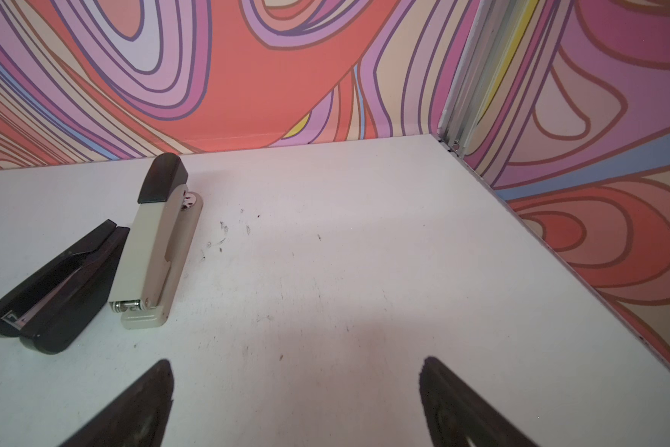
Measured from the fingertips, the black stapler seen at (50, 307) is 20 centimeters away.
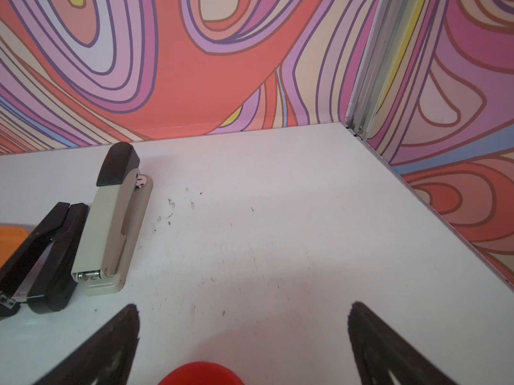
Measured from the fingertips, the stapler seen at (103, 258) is 15 centimeters away.
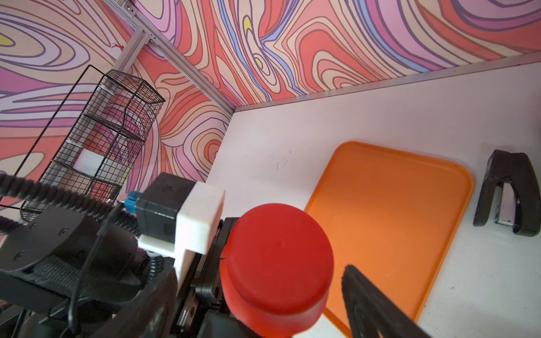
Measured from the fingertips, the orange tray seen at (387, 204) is 34 centimeters away.
